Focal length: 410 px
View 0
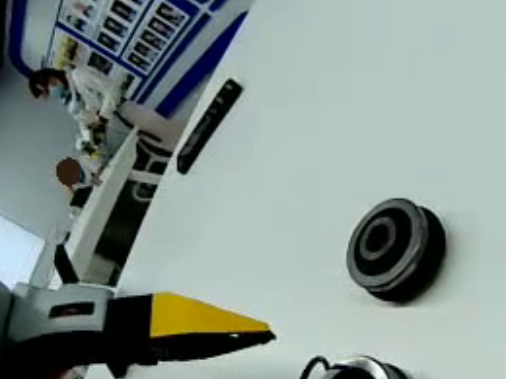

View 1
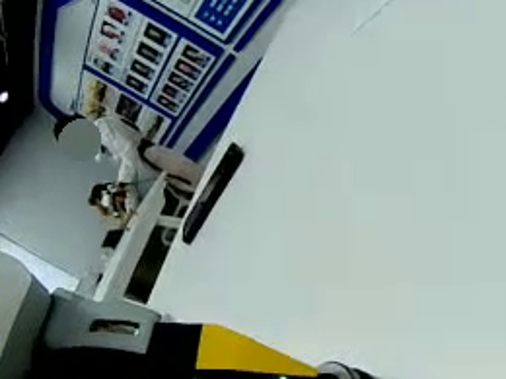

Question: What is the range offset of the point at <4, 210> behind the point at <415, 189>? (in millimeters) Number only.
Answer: 3562

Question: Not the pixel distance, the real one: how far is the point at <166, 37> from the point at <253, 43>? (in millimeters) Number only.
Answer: 654

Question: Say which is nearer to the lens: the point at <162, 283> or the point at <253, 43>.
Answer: point at <162, 283>

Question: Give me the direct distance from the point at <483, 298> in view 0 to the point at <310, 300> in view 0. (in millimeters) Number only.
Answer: 102

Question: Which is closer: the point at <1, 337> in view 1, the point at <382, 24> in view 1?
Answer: point at <1, 337> in view 1

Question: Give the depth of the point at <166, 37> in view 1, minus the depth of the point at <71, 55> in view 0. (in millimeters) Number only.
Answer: -599

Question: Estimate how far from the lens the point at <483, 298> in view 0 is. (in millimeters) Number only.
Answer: 128

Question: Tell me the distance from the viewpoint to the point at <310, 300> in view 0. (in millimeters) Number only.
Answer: 213

